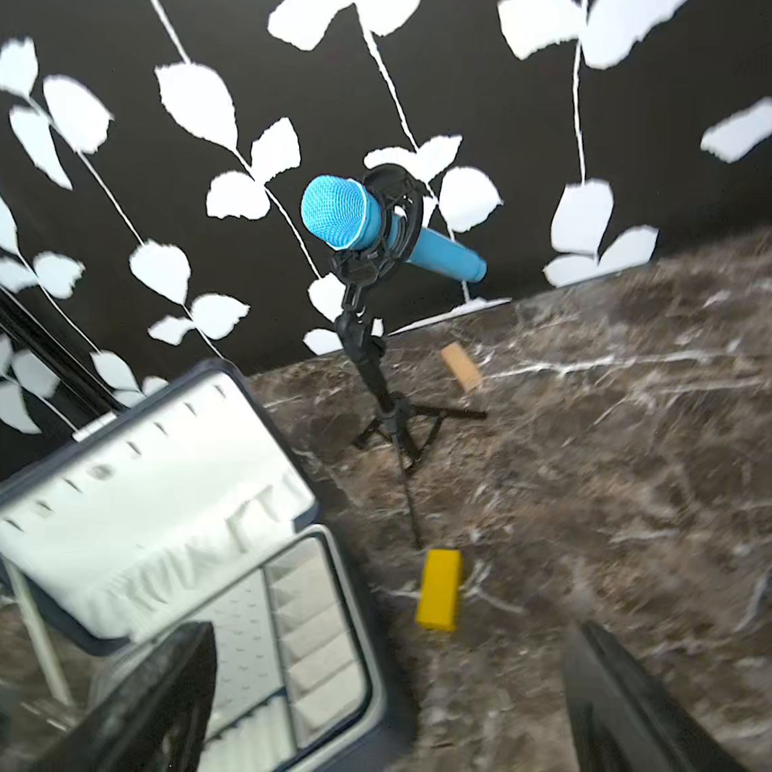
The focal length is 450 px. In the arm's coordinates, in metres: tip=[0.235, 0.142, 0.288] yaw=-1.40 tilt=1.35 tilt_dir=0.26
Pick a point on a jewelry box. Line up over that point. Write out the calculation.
Jewelry box: at (141, 504)
Spot straight below the gripper: below the picture
Error right in the picture ~ -0.262 m
Error up in the picture ~ 0.178 m
Picture right, in the arm's axes = (cos(yaw), sin(yaw)) = (cos(-1.40), sin(-1.40)) = (0.170, -0.985)
Picture up, in the arm's axes = (-sin(yaw), cos(yaw)) = (0.985, 0.170)
Move = error right * picture right + error up * picture up = -0.262 * (0.170, -0.985) + 0.178 * (0.985, 0.170) = (0.131, 0.288) m
New position = tip + move = (0.235, 0.142) + (0.131, 0.288) = (0.366, 0.430) m
Length of the move = sqrt(0.131**2 + 0.288**2) = 0.316 m
Already lined up (within 0.02 m)? 0.316 >= 0.02, so no
